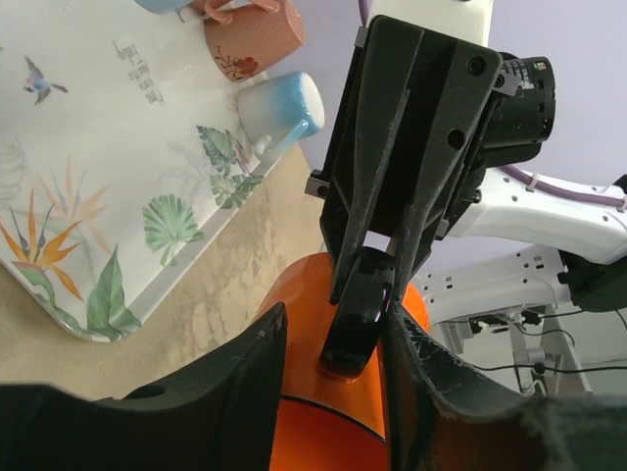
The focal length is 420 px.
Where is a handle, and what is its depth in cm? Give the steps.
Pixel: (273, 151)
Edges: (260, 159), (305, 119)
Apparent size = √((305 − 260)² + (159 − 119)²) = 60 px
Real size ≈ 7.6 cm
Distance = focal length × real size / apparent size = 420 × 7.6 / 60 = 53.2 cm
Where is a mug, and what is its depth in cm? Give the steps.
Pixel: (278, 103)
Edges: (244, 131), (322, 102)
Apparent size = √((322 − 244)² + (131 − 102)²) = 83 px
Real size ≈ 11.0 cm
Distance = focal length × real size / apparent size = 420 × 11.0 / 83 = 55.7 cm
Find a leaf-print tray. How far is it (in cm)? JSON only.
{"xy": [100, 172], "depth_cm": 32.9}
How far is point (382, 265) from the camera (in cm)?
15.1
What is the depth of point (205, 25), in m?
0.505
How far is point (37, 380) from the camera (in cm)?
26.1
